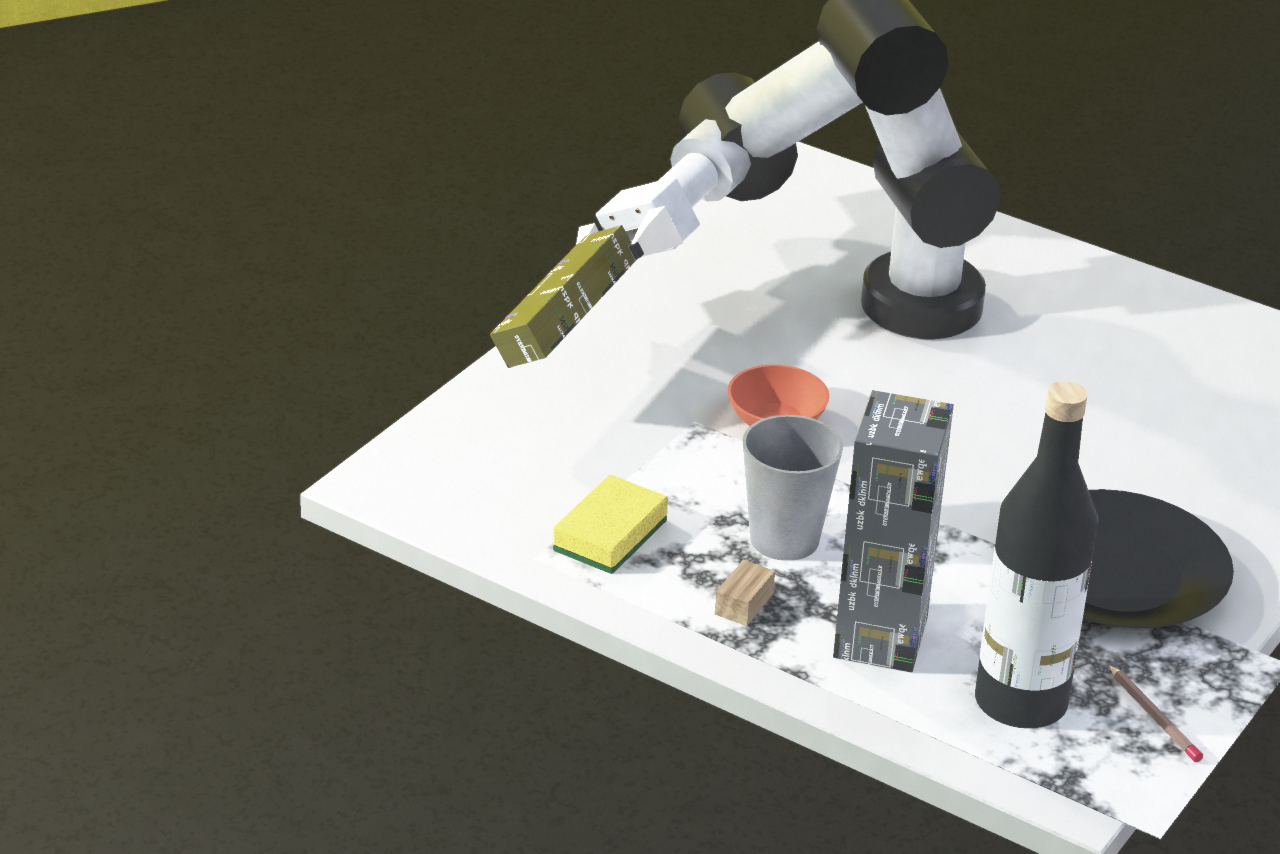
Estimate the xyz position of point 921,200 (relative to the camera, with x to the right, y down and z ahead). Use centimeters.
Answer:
(26.2, -21.1, 268.6)

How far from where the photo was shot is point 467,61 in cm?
506.0

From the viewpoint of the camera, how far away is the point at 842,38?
2611 mm

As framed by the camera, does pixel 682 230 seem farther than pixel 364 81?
No

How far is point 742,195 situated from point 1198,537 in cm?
59.1

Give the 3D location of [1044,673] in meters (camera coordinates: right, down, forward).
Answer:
(0.320, 0.195, 2.283)

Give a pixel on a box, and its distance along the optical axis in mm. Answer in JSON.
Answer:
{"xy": [563, 297], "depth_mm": 2593}

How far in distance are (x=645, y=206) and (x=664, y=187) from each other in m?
0.028

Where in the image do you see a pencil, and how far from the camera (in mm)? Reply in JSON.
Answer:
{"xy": [1157, 715], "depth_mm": 2323}

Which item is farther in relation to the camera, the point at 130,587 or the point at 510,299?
the point at 510,299

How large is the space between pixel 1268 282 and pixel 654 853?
1653 millimetres

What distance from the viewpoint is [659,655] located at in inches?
93.55

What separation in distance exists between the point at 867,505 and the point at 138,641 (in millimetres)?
1684

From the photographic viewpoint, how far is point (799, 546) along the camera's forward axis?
2.474m

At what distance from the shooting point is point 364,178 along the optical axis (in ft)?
15.475

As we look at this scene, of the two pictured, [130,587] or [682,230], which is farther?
[130,587]

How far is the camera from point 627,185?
4.731 metres

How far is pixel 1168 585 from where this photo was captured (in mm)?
2469

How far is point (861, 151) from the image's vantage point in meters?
4.854
